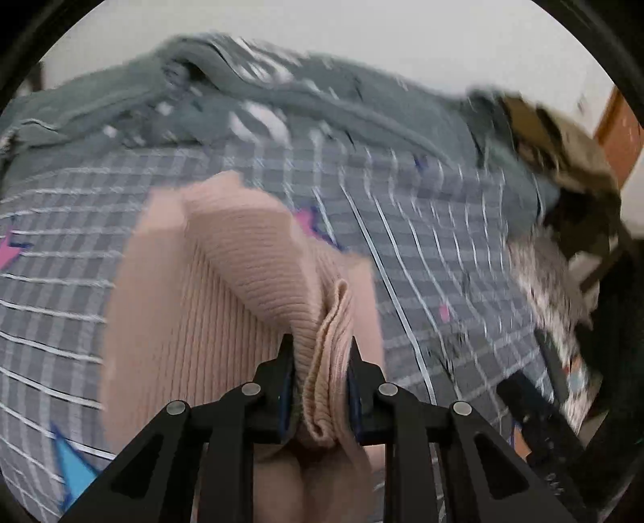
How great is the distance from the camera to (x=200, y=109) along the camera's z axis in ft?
0.916

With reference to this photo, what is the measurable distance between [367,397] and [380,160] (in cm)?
36.7

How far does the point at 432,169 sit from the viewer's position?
0.354m

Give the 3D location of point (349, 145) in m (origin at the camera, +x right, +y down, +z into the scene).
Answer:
(0.052, -0.219, 0.357)

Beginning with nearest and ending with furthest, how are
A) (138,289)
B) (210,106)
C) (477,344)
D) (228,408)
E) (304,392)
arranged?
(228,408), (304,392), (138,289), (477,344), (210,106)

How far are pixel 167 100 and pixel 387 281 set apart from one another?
1.404 ft

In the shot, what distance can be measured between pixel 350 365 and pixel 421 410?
3.4cm

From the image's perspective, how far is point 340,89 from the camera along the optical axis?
0.340 metres

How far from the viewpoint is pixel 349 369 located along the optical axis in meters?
0.088

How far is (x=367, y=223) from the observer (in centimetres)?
31.7

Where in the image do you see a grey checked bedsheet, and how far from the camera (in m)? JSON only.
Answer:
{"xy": [422, 257], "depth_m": 0.313}

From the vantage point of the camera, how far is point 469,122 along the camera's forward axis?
40.0 centimetres

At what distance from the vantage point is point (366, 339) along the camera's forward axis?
188 millimetres

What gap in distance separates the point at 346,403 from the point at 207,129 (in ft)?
1.293

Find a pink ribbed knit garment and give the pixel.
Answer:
[226, 289]

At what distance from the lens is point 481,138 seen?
38.3 centimetres

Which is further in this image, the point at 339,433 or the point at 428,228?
the point at 428,228

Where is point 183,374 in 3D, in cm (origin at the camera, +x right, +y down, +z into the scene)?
(-7.6, 5.4, 12.0)

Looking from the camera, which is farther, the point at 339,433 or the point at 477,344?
the point at 477,344
